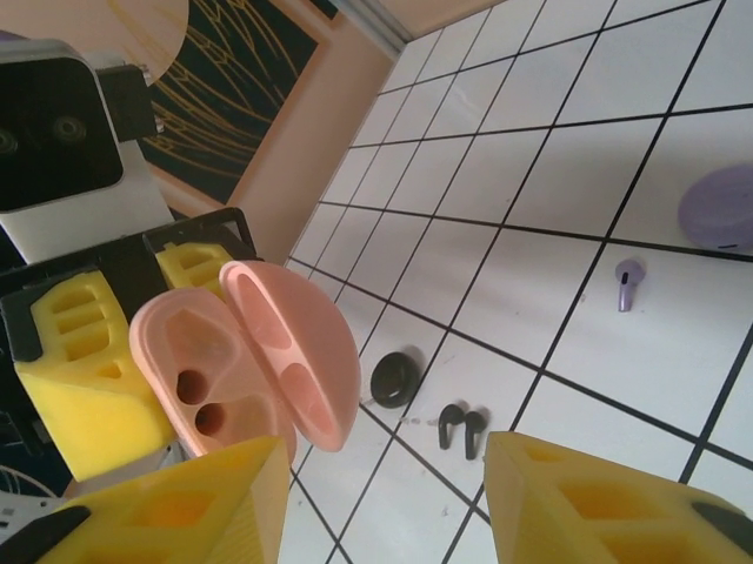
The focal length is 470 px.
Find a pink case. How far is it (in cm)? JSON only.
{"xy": [262, 363], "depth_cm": 10.9}
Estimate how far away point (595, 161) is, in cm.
35.3
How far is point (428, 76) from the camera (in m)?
0.642
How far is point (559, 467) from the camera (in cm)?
7.4
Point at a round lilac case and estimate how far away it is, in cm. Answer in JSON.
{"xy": [714, 214], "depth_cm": 25.2}
